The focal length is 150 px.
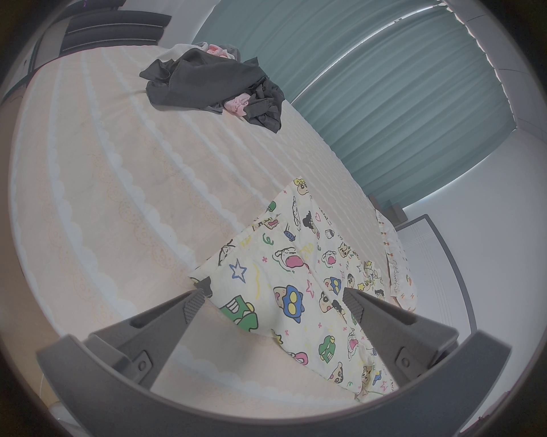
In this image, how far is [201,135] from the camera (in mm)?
230

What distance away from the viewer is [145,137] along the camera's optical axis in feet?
0.506

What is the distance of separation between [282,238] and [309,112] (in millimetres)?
1478

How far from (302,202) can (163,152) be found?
274 millimetres

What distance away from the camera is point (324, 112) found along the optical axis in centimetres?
116.5

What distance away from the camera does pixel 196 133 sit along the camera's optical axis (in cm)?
22.4

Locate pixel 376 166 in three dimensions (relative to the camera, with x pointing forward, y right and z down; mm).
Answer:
(1276, 1071, -542)

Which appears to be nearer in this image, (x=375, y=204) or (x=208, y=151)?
(x=208, y=151)

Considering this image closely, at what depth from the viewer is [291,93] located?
114.9 cm

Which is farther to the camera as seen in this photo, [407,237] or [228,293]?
[407,237]

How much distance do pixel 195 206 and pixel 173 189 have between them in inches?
1.38

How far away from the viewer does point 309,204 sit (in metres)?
0.337

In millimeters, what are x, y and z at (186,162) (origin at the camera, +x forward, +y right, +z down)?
(188, -123, -81)

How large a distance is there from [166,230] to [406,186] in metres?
1.986

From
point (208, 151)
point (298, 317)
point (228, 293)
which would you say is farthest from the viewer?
point (208, 151)

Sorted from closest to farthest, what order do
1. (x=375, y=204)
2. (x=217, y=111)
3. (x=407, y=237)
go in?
(x=217, y=111) < (x=407, y=237) < (x=375, y=204)

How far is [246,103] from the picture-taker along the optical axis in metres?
0.351

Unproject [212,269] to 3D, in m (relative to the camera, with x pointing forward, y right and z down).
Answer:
(0.135, -0.059, 0.050)

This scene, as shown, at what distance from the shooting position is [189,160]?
0.192 meters

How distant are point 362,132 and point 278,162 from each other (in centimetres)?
133.3

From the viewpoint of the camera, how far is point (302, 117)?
3.221 ft

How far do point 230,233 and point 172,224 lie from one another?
72mm

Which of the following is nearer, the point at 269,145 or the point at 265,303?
the point at 265,303
